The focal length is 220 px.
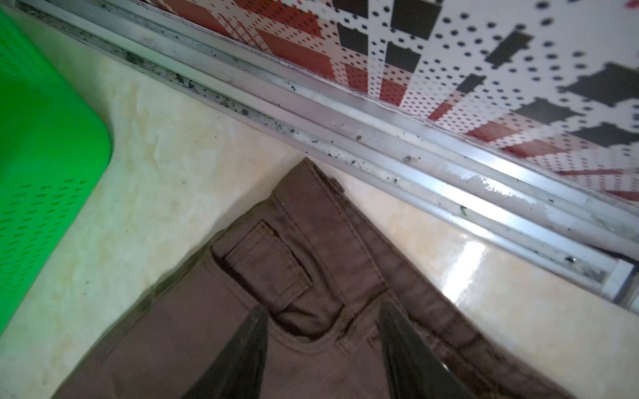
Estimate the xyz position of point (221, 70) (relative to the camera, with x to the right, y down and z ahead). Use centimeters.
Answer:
(-9.7, -11.5, 21.8)

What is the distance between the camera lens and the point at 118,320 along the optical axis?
0.205m

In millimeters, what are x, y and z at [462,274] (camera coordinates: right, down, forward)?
(97, 49, 153)

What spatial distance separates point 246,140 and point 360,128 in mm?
101

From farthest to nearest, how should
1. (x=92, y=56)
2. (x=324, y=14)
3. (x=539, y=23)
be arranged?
1. (x=92, y=56)
2. (x=324, y=14)
3. (x=539, y=23)

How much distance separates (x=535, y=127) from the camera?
13.7 centimetres

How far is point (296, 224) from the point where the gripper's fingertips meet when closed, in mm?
76

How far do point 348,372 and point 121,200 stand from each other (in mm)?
233

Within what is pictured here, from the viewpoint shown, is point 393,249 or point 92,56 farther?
point 92,56

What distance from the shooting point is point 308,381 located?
0.543 feet

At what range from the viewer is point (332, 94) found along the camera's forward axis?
0.208 metres

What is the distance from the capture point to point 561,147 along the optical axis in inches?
5.71

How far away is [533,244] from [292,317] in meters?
0.184

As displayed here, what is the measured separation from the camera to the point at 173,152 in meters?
0.190

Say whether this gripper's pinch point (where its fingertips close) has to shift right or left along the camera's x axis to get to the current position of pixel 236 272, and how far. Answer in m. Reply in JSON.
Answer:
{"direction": "left", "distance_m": 0.064}

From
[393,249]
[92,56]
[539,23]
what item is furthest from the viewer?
[92,56]

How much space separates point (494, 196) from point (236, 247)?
21.5 centimetres

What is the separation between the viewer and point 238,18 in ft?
0.570

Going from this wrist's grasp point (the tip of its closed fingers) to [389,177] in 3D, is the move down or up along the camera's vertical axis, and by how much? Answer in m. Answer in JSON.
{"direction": "up", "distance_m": 0.066}

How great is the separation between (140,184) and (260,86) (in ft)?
0.445

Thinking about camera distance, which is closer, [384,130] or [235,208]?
[235,208]

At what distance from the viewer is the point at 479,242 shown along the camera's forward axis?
150 mm

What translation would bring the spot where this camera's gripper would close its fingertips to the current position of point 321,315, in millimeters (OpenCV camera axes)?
(1, 31, 70)

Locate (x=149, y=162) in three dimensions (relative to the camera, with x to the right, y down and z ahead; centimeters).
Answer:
(-14.8, -2.8, 19.4)

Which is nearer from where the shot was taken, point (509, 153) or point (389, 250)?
point (389, 250)

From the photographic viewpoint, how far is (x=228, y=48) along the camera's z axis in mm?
220

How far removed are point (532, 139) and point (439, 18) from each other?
4.61 inches
